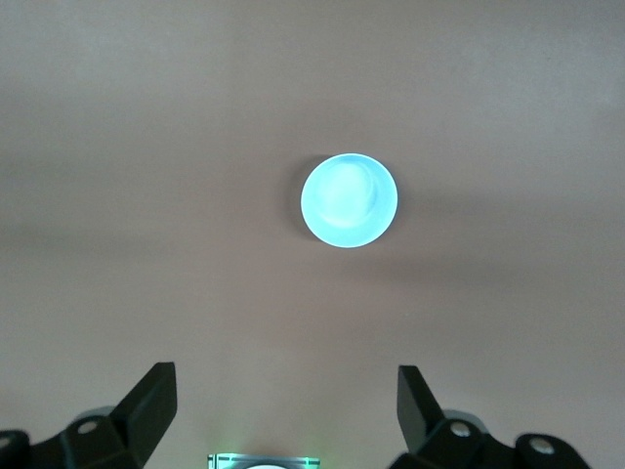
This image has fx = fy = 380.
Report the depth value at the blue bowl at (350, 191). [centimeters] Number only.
50.7
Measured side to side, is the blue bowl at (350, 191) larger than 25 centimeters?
no
